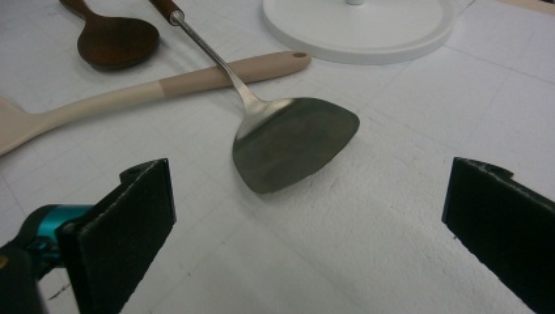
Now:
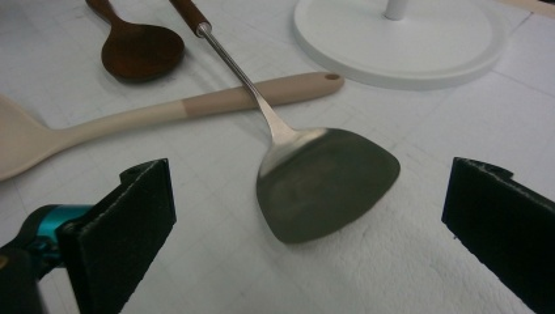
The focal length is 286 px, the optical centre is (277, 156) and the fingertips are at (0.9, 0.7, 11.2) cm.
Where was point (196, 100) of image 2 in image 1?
[173, 80]
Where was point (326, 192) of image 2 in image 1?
[296, 150]
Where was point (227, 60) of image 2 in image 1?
[200, 43]
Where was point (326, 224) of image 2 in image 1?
[297, 176]
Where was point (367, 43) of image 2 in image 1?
[331, 26]
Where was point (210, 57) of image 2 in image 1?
[185, 45]
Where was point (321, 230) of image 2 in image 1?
[291, 180]
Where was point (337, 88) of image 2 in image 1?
[304, 65]
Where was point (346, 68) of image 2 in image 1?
[312, 48]
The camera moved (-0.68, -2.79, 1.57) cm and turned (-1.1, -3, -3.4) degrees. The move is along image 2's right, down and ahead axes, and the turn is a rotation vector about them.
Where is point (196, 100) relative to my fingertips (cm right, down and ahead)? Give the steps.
In image 1: (173, 80)
Lens distortion: small
With the camera's turn undone = (173, 80) rotated by (1.1, 3, 3.4) degrees = (194, 70)
Disparity in y = 70 - 100 = -30 px
Pixels from centre = 70 - 156 = -86 px
Depth = (focal length * move down - pixels from centre * move ahead) / disparity = (286 * (-2.79) - (-86) * 1.57) / (-30) = (-797.94 - (-135.02)) / (-30) = -662.92 / (-30) = 22.1 cm
Right of the camera = (x - centre x) * depth / focal length = (196 - 277) * 22.1 / 286 = -6.3 cm
Down from the camera = (y - centre y) * depth / focal length = (100 - 156) * 22.1 / 286 = -4.3 cm
Offset = (right, down, depth) - fingertips = (-6.3, -4.3, 22.1) - (0.9, 0.7, 11.2) = (-7.2, -5.0, 10.9) cm
Would closing now pinch that exact spot? no
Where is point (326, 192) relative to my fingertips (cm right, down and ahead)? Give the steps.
In image 1: (296, 150)
Lens distortion: small
With the camera's turn undone = (296, 150) rotated by (1.1, 3, 3.4) degrees = (312, 146)
Disparity in y = 146 - 192 = -46 px
Pixels from centre = 146 - 156 = -10 px
Depth = (focal length * move down - pixels from centre * move ahead) / disparity = (286 * (-2.79) - (-10) * 1.57) / (-46) = (-797.94 - (-15.7)) / (-46) = -782.24 / (-46) = 17.0 cm
Right of the camera = (x - centre x) * depth / focal length = (326 - 277) * 17.0 / 286 = 2.9 cm
Down from the camera = (y - centre y) * depth / focal length = (192 - 156) * 17.0 / 286 = 2.1 cm
Offset = (right, down, depth) - fingertips = (2.9, 2.1, 17.0) - (0.9, 0.7, 11.2) = (2.0, 1.4, 5.8) cm
Would closing now pinch that exact spot? no
